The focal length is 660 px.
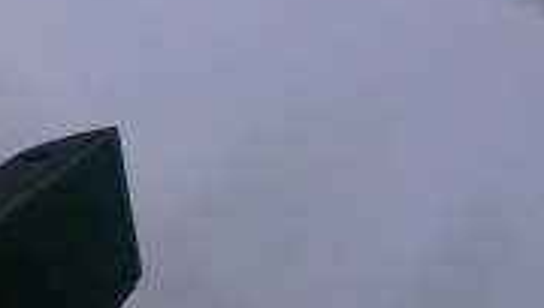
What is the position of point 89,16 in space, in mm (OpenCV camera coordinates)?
(-83, -65, 336)

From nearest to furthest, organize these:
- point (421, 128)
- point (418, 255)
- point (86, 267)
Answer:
point (86, 267)
point (418, 255)
point (421, 128)

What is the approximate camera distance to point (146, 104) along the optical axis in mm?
292

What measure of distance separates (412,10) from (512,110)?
0.241 ft

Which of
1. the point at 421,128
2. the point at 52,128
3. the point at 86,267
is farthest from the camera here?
the point at 52,128

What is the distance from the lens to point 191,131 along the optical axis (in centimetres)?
27.7

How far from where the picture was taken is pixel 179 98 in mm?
290

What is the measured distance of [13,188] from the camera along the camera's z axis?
7.3 cm

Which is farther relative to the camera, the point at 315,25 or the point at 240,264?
the point at 315,25

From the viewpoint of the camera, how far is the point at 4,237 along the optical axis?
68 millimetres

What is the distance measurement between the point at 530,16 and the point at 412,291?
5.59 inches

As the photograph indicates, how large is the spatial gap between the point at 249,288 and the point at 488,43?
14.3 centimetres

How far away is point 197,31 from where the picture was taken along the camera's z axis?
314 millimetres

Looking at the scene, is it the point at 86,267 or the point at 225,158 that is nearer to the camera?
the point at 86,267

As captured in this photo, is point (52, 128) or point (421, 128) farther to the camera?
point (52, 128)

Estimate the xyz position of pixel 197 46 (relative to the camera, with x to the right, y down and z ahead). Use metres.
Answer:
(-0.031, -0.048, 0.308)

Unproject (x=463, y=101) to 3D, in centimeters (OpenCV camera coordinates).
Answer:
(7.7, -2.2, 25.7)

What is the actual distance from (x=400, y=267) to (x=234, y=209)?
0.066 meters

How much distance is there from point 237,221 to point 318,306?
0.047 metres

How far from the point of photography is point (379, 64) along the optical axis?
0.913ft

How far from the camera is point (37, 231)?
72 mm

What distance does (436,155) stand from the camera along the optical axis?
244 mm

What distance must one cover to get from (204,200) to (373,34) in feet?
0.343
